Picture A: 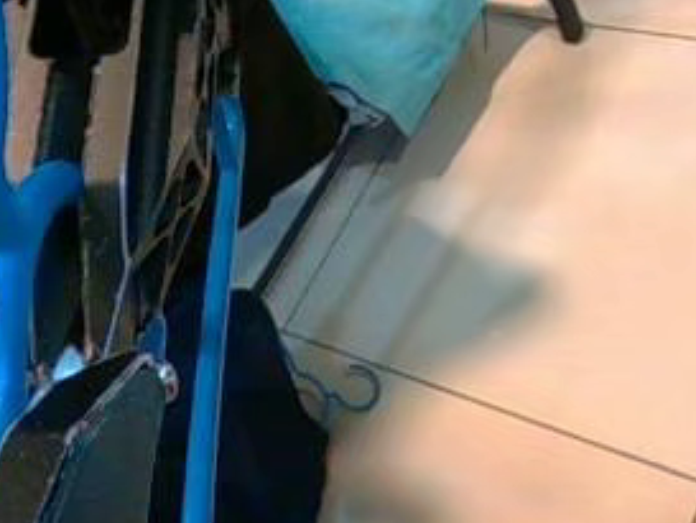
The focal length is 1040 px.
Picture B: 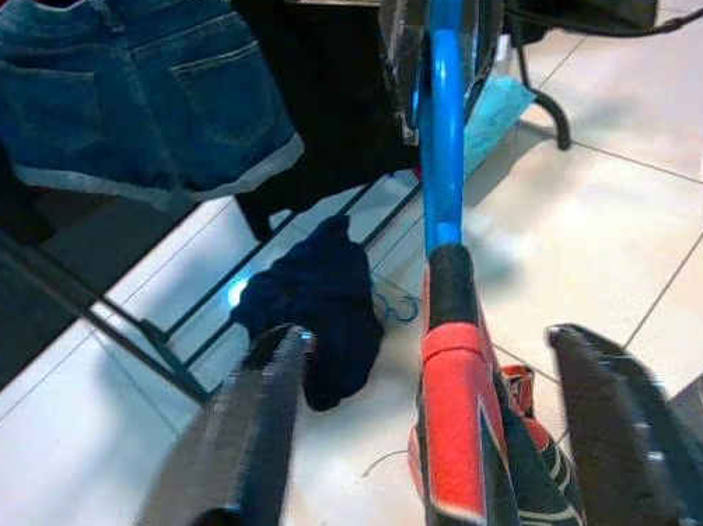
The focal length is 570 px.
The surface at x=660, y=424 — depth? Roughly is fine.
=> 7 centimeters.
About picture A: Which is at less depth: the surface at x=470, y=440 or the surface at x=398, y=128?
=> The surface at x=470, y=440.
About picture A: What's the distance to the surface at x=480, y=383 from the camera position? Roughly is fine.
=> 107 centimeters.
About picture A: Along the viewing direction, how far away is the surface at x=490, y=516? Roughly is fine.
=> 99 centimeters.
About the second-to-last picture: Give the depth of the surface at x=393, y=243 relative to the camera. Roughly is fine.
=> 121 centimeters.
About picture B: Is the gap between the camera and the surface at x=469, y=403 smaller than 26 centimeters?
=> Yes.
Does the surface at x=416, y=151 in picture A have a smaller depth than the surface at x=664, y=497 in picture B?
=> No.
